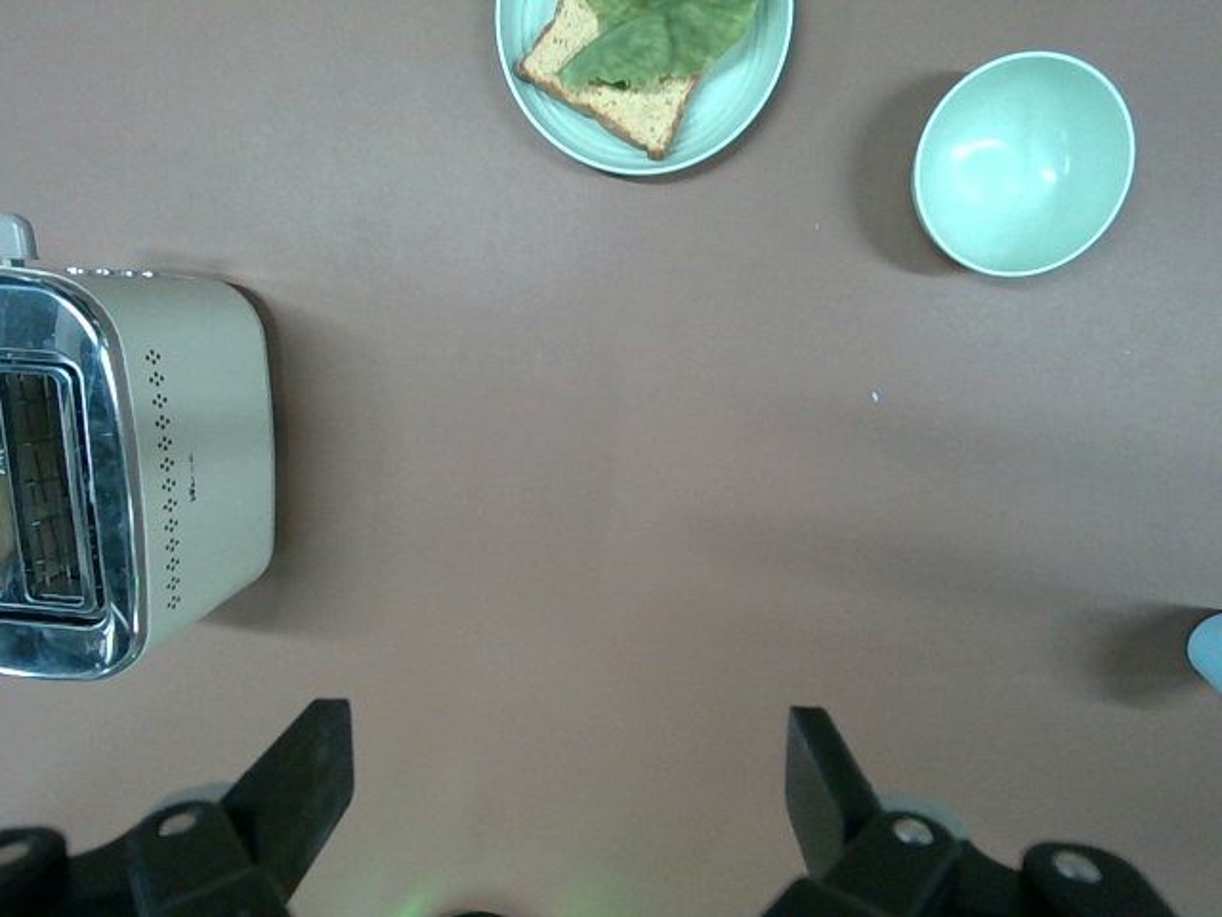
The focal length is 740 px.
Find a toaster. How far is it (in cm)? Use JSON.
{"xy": [138, 505], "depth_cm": 44.1}
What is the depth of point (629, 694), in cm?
62.5
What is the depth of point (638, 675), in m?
0.620
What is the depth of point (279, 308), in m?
0.574
